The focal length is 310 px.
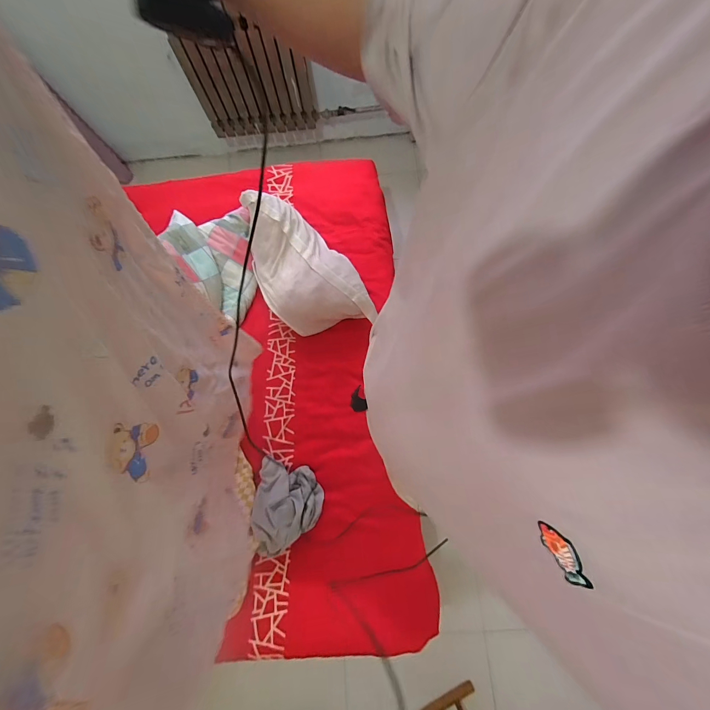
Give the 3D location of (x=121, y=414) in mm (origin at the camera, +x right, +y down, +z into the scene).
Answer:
(-270, 69, 360)

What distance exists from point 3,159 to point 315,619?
121.4 cm

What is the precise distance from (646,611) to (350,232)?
131.6 cm

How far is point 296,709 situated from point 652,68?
7.045 feet

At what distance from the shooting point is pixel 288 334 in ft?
3.946

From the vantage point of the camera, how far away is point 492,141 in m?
0.237

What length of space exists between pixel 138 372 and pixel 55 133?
26.6 centimetres

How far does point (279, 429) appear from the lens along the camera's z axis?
1118 millimetres

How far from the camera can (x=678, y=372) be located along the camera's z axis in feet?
0.415

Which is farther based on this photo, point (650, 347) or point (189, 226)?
point (189, 226)

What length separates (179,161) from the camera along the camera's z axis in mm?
2108

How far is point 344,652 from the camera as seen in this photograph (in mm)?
938

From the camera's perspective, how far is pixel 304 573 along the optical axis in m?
0.963

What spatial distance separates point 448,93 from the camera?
258 millimetres

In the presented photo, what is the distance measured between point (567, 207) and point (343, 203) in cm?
129.0

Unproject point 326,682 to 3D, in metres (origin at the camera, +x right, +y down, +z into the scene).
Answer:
(-0.129, 1.496, 1.417)

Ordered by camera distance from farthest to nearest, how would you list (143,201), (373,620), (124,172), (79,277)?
(124,172) → (143,201) → (373,620) → (79,277)

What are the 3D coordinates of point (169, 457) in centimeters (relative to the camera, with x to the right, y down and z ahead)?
(-30.4, 16.7, 50.6)

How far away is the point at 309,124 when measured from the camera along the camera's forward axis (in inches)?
75.84

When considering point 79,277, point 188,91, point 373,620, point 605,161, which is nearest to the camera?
point 605,161

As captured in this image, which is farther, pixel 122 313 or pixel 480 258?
pixel 122 313

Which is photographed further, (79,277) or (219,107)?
(219,107)

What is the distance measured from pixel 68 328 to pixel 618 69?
0.452 meters
